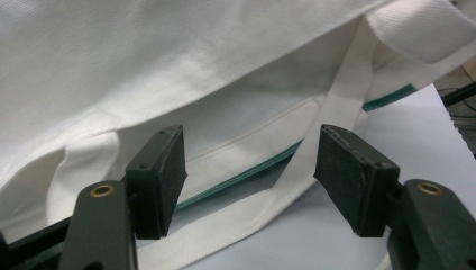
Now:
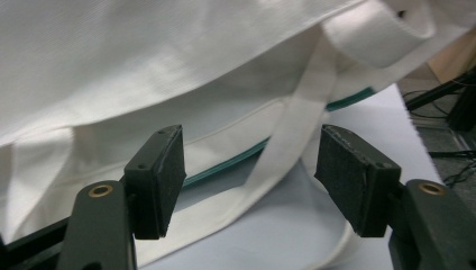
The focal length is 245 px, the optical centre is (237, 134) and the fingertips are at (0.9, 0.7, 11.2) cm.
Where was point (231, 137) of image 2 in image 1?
[264, 139]
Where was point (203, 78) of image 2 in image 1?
[236, 73]
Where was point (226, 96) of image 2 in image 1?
[258, 94]
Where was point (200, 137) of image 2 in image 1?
[232, 140]
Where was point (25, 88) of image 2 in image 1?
[59, 91]
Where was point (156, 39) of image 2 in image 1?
[188, 35]
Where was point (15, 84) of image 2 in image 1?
[50, 88]
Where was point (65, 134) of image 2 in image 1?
[112, 138]
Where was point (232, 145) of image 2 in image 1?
[265, 148]
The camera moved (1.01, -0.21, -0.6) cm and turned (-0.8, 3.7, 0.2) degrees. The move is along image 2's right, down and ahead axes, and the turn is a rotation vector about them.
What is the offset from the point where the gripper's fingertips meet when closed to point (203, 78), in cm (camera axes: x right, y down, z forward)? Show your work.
Match in image 1: (236, 73)
Lens distortion: small
With the camera's turn undone = (236, 73) rotated by (0.8, -3.7, -0.2) degrees = (220, 69)
Parallax in x = 220 − 203 = 17 px
Pixels from centre = 220 − 237 = -17 px
Depth = (focal length × move right − pixels from centre × move ahead) ÷ parallax = (245 × 1.01 − (-17) × (-0.6)) ÷ 17 = (247.45 − 10.2) ÷ 17 = 237.25 ÷ 17 = 14.0 cm
Right of the camera = (x − centre x) × depth ÷ focal length = (203 − 237) × 14.0 ÷ 245 = -1.9 cm
Down from the camera = (y − centre y) × depth ÷ focal length = (78 − 134) × 14.0 ÷ 245 = -3.2 cm
From the fingertips = (right, down, depth) − fingertips = (-1.9, -3.2, 14.0) − (0.9, 0.7, 11.2) = (-2.8, -3.9, 2.8) cm
Would closing now pinch that exact spot? no
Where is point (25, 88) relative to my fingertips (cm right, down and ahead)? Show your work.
Match in image 1: (59, 91)
Lens distortion: small
With the camera's turn undone = (59, 91) rotated by (0.8, -3.7, -0.2) degrees = (33, 86)
Parallax in x = 33 − 25 = 8 px, too small to triangulate
Estimated depth ≈ 13.1 cm
Right of the camera ≈ -11.5 cm
Down from the camera ≈ -2.5 cm
From the fingertips = (right, down, depth) − fingertips = (-11.5, -2.5, 13.1) − (0.9, 0.7, 11.2) = (-12.4, -3.2, 1.9) cm
Would closing now pinch that exact spot? no
